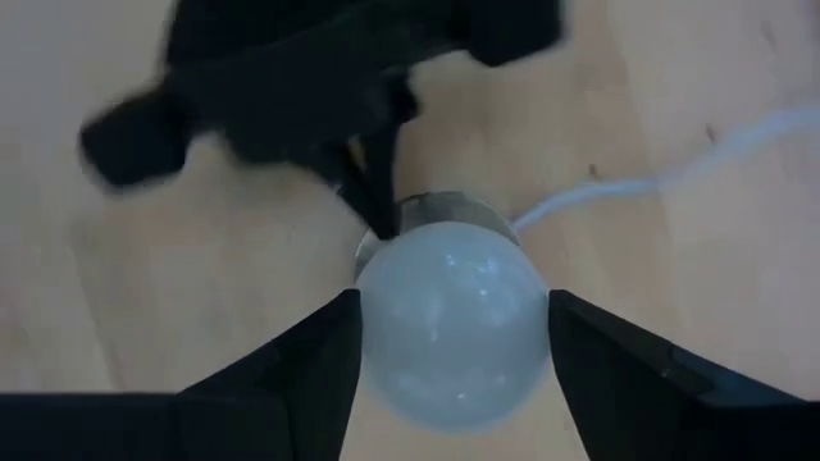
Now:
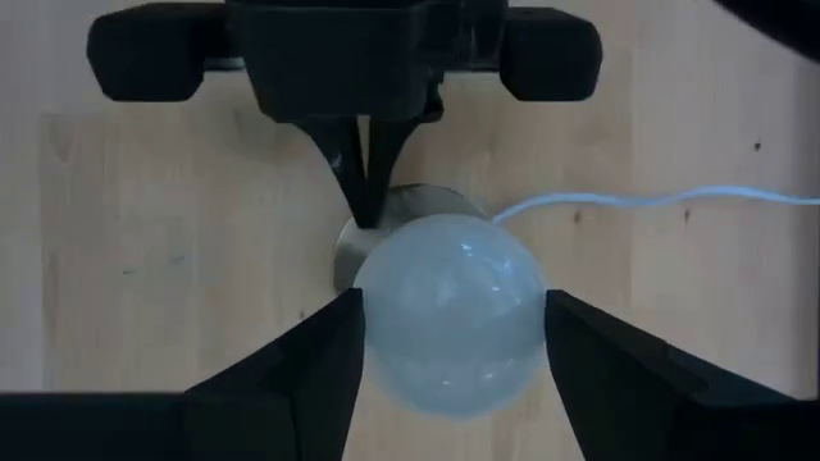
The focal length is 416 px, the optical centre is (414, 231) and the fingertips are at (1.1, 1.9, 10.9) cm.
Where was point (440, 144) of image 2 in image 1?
[434, 145]
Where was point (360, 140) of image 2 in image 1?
[354, 159]
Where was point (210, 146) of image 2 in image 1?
[222, 207]
